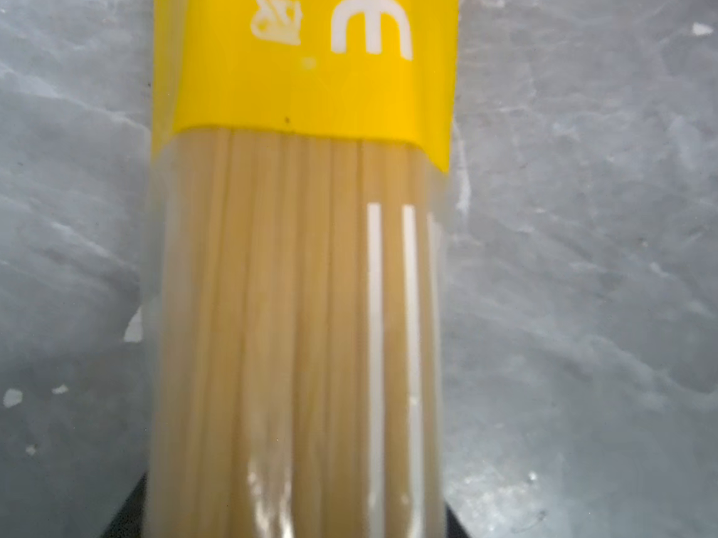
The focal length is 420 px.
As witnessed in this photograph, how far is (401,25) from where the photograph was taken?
8.6 cm

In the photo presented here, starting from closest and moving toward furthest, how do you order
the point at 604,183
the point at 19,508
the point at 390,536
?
the point at 390,536
the point at 19,508
the point at 604,183

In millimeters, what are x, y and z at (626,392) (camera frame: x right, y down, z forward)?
(65, 28, 121)

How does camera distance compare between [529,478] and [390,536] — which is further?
[529,478]

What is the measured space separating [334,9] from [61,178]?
80 mm

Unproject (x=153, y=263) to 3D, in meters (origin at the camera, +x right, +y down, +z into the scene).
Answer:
(-0.053, -0.001, 0.101)

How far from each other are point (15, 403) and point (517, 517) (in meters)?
0.12

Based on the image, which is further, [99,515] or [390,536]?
[99,515]

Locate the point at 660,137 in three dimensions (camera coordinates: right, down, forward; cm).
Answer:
(8.3, -3.6, 13.1)

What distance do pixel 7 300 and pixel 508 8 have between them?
15.7 centimetres

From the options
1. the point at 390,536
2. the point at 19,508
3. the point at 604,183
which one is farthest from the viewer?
the point at 604,183

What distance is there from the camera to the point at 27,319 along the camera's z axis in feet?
0.31

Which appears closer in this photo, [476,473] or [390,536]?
[390,536]

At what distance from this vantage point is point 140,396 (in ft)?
0.32

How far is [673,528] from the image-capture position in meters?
0.12

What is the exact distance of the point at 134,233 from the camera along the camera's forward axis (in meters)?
0.10

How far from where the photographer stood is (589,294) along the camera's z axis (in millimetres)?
122

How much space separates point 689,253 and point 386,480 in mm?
110

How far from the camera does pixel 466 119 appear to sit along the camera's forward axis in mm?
121

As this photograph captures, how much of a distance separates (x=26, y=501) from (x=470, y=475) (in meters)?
0.10

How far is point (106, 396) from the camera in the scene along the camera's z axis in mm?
96

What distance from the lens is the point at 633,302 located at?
124 millimetres

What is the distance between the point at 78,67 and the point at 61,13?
0.02 meters
